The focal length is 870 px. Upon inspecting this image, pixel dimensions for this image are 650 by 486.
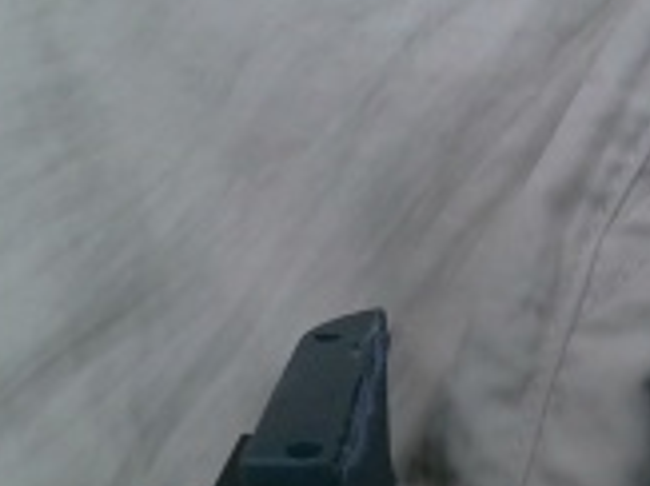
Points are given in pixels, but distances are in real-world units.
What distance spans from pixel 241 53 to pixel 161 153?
0.02 meters

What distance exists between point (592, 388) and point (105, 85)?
0.09 m

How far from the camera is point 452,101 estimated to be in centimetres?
13.6

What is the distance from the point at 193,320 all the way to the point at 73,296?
16 millimetres

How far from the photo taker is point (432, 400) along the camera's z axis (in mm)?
102

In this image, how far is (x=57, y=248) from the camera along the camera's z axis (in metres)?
0.12

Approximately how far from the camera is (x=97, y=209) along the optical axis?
0.13 meters

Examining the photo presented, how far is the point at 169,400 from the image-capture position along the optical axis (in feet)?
0.35

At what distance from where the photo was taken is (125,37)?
14.8 centimetres

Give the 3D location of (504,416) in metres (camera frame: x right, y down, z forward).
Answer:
(0.021, 0.020, 0.097)

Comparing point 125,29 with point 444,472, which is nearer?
point 444,472

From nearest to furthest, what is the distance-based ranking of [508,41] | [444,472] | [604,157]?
[444,472], [604,157], [508,41]

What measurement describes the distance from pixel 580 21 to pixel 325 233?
6.2cm

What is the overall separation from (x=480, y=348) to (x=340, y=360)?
2.2cm

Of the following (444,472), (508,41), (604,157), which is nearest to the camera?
(444,472)

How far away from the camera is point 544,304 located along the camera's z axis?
0.11m

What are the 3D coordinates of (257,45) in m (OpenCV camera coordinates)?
(-0.010, -0.032, 0.148)

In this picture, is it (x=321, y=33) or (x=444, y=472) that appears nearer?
(x=444, y=472)

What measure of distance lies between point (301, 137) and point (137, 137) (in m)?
0.02

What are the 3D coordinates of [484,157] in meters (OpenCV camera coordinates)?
(0.024, -0.013, 0.129)

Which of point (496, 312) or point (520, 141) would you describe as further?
point (520, 141)

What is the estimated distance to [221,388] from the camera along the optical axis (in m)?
0.11

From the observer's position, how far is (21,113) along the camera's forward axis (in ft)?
0.45
